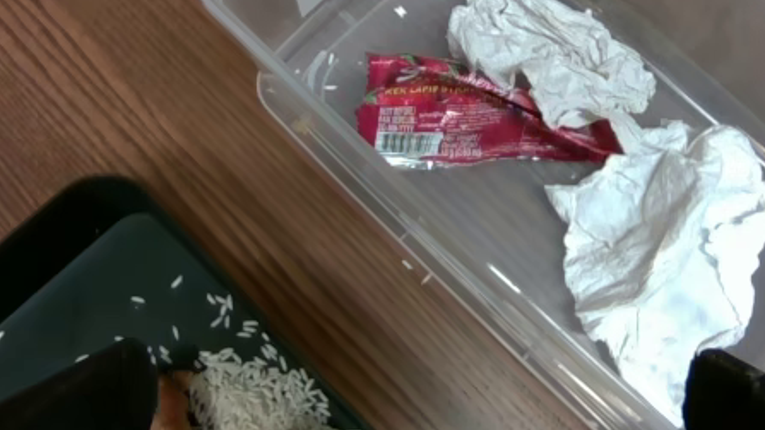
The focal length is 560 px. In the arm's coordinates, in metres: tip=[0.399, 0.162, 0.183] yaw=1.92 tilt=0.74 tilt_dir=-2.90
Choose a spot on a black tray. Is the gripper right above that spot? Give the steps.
Black tray: pixel (28, 292)
Spot straight below the gripper: (379, 349)
Error right in the picture ≈ -0.169 m
Error up in the picture ≈ 0.024 m
Picture right, in the arm's axes = (cos(yaw), sin(yaw)) = (cos(1.92), sin(1.92)) = (-0.342, 0.940)
Picture up, in the arm's axes = (-sin(yaw), cos(yaw)) = (-0.940, -0.342)
Move = error right × picture right + error up × picture up = -0.169 × (-0.342, 0.940) + 0.024 × (-0.940, -0.342) = (0.035, -0.167) m
New position = tip + move = (0.399, 0.162) + (0.035, -0.167) = (0.434, -0.005) m
Length of the move = √(0.035² + (-0.167)²) = 0.171 m
Lined up (within 0.02 m)? 0.171 ≥ 0.02, so no
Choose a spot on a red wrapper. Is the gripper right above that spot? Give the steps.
Red wrapper: pixel (471, 131)
Spot straight below the gripper: (379, 349)
Error right in the picture ≈ 0.041 m
Error up in the picture ≈ 0.106 m
Picture right, in the arm's axes = (cos(yaw), sin(yaw)) = (cos(1.92), sin(1.92)) = (-0.342, 0.940)
Picture up, in the arm's axes = (-sin(yaw), cos(yaw)) = (-0.940, -0.342)
Move = error right × picture right + error up × picture up = 0.041 × (-0.342, 0.940) + 0.106 × (-0.940, -0.342) = (-0.114, 0.002) m
New position = tip + move = (0.399, 0.162) + (-0.114, 0.002) = (0.285, 0.164) m
Length of the move = √((-0.114)² + 0.002²) = 0.114 m
Lined up (within 0.02 m)? 0.114 ≥ 0.02, so no
